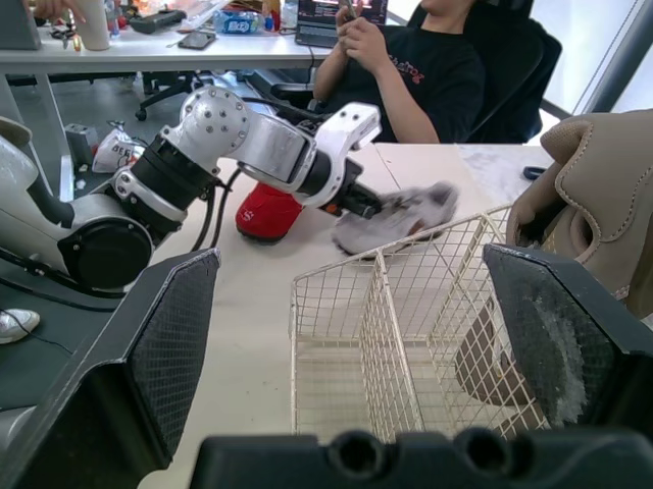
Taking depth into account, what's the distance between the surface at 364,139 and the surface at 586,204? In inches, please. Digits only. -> 10.9
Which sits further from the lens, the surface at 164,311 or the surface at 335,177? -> surface at 335,177
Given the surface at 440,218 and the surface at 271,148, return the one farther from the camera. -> surface at 440,218
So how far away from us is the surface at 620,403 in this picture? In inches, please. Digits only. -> 2.4
